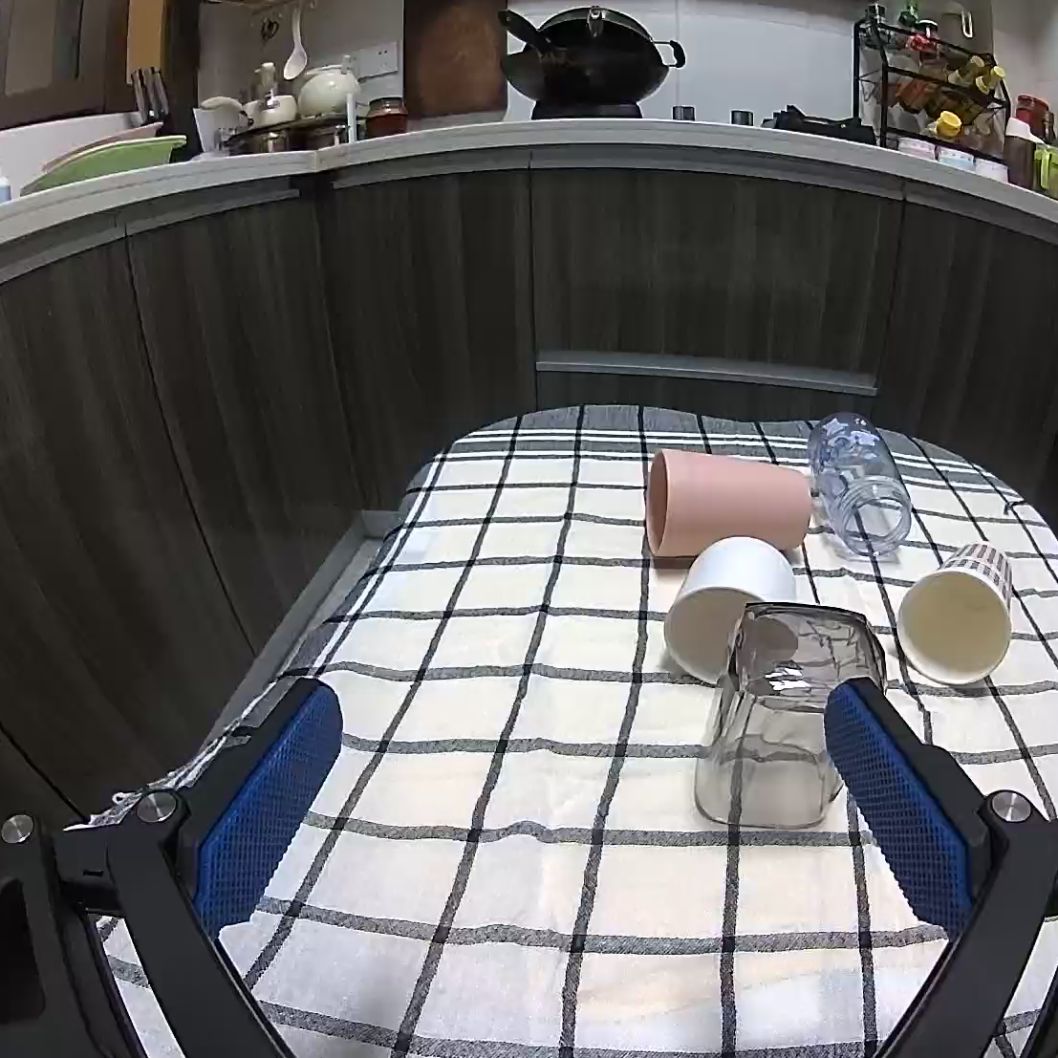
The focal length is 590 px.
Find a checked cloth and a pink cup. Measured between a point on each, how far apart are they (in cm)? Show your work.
Checked cloth: at (502, 910), depth: about 20.0 cm
Pink cup: at (703, 500), depth: about 36.9 cm
Difference across the image: about 20.3 cm
Depth difference = 36.9 - 20.0 = 16.9 cm
Total distance = sqrt(difference across the image^2 + depth difference^2) = sqrt(20.3^2 + 16.9^2) = 26.4 cm
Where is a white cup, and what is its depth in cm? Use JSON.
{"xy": [953, 616], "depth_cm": 29.2}
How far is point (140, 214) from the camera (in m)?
0.466
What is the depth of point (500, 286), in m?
0.896
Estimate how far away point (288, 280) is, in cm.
80.7
